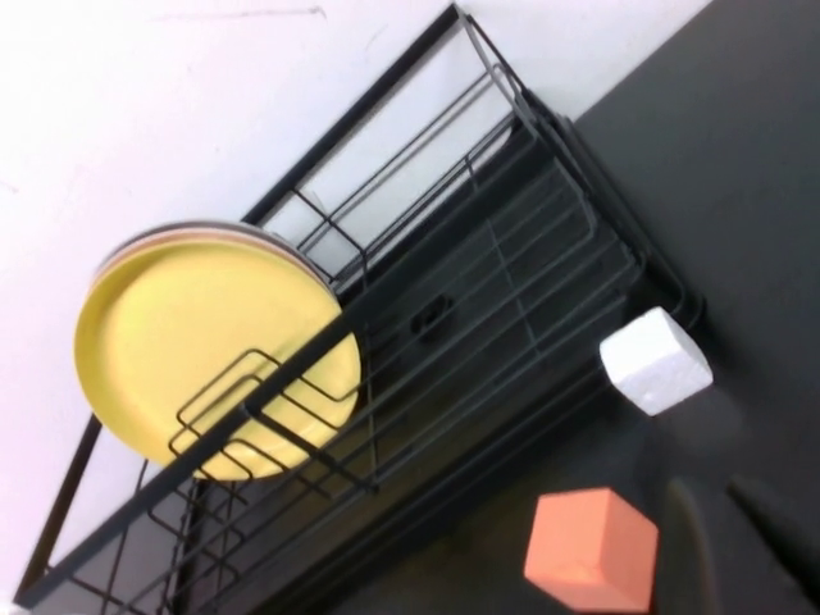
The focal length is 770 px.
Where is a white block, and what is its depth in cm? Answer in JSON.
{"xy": [656, 364], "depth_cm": 36.5}
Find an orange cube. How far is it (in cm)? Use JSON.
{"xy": [593, 547], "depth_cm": 31.4}
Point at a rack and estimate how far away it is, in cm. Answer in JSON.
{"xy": [482, 294], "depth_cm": 53.1}
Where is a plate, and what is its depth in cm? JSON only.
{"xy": [174, 313], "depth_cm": 53.0}
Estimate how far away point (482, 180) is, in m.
0.63
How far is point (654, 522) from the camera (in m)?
0.34
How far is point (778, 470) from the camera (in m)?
0.32
